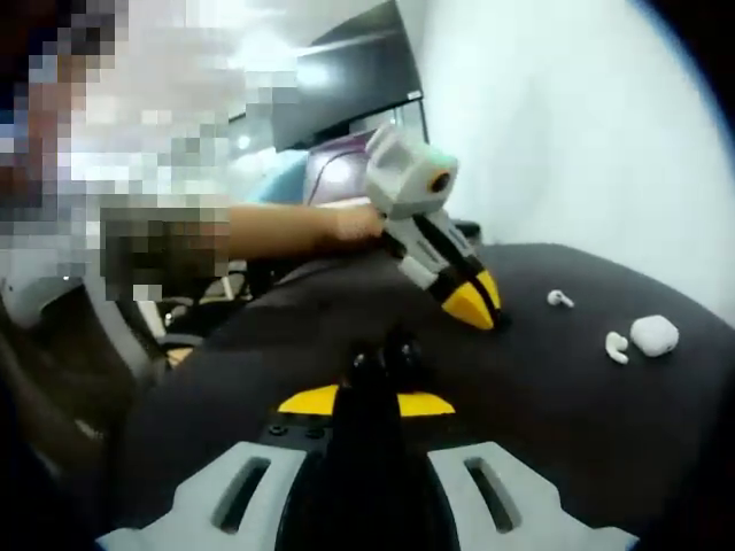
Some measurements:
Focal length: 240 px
Give me the range from the camera to the surface at (261, 163). In centimeters, please.

Roughly 223.8 centimetres from the viewpoint.

Give me the range from the camera to the surface at (531, 256). In centimeters, please.

Roughly 42.2 centimetres from the viewpoint.

Give me the range from the camera to the surface at (512, 418). In centimeters, please.

Roughly 9.4 centimetres from the viewpoint.

Give me the range from the camera to the surface at (438, 373). In centimeters, please.

Roughly 14.5 centimetres from the viewpoint.

Give me the range from the camera to the surface at (525, 416). In centimeters, please.

Roughly 9.3 centimetres from the viewpoint.

Give me the range from the camera to the surface at (195, 436). In centimeters, please.

Roughly 9.1 centimetres from the viewpoint.

